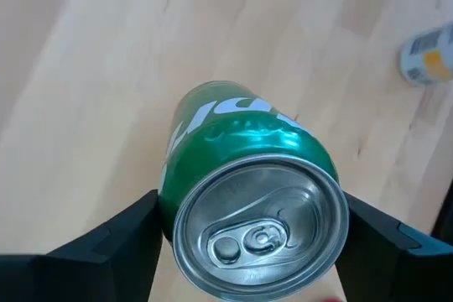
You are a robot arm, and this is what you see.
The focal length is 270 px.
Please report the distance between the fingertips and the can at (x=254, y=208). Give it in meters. 0.030 meters
